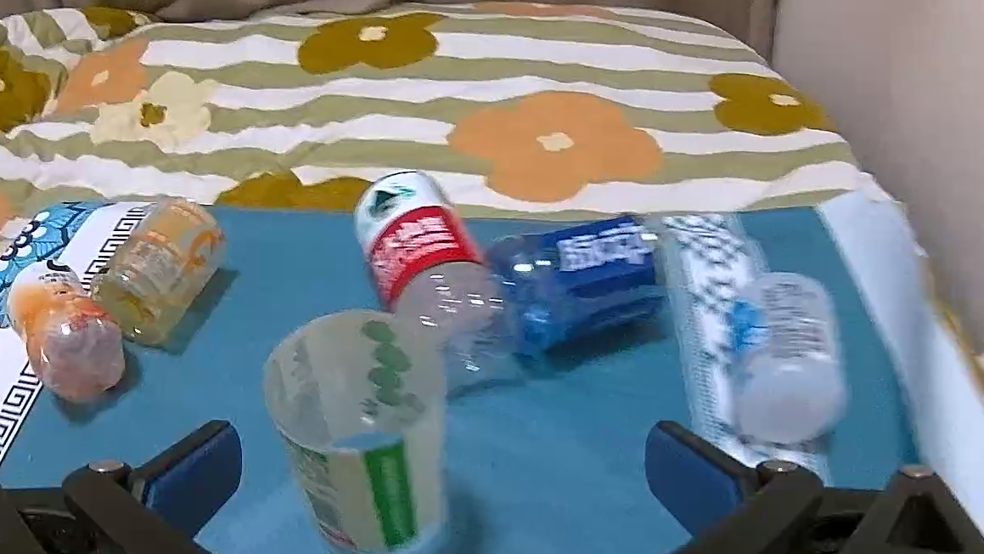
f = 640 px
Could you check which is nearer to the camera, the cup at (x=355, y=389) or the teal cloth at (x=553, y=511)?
The cup.
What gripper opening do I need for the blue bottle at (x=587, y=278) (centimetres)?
Approximately 5.8 cm.
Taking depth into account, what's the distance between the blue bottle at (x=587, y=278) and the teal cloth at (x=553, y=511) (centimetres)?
Approximately 11.8 cm.
